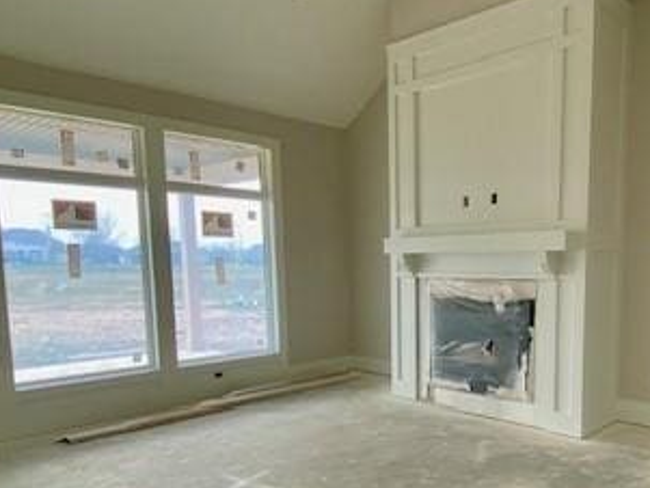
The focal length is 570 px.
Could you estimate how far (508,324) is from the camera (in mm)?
4132

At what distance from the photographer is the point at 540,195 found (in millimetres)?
3960

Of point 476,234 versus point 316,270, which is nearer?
point 476,234

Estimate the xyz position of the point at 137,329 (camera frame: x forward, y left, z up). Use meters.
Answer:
(5.07, 1.52, -0.75)

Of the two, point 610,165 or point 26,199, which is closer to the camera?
point 610,165

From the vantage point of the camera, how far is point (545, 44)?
3.95 meters

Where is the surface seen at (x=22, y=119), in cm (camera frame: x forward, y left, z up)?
(469, 208, 83)

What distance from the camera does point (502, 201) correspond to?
166 inches

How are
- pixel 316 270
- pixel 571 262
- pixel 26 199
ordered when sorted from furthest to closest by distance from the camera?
1. pixel 316 270
2. pixel 26 199
3. pixel 571 262

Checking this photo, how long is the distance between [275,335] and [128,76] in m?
2.59

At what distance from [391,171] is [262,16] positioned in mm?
1564

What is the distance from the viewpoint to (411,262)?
16.1 ft

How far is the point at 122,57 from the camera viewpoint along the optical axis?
15.9 ft

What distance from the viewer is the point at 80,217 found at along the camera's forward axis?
4.85m

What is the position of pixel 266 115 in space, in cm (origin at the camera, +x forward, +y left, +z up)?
(590, 49, 119)

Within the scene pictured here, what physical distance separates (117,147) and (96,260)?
36.7 inches

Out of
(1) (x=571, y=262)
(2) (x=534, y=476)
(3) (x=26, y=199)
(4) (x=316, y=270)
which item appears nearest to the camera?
(2) (x=534, y=476)

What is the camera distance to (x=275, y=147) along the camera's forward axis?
595 centimetres

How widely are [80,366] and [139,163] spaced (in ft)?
5.55

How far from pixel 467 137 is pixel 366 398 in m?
2.44

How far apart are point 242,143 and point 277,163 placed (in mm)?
382

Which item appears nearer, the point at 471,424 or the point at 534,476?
the point at 534,476

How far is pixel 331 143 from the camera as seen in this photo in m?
6.41
